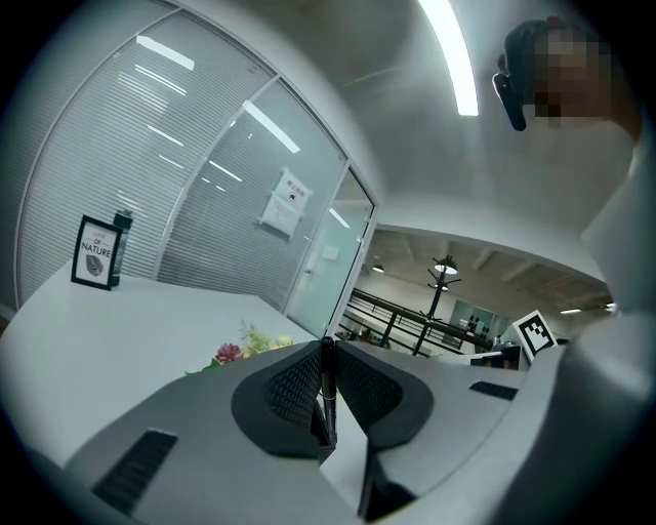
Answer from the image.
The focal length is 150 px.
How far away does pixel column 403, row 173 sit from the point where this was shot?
~241.0 cm
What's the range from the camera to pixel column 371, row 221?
~230.2 cm
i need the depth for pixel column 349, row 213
~206.0 cm
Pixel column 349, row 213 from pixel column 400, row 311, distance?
~149.6 cm
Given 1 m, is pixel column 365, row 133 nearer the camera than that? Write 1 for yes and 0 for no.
0
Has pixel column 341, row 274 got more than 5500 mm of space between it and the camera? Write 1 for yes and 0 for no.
0
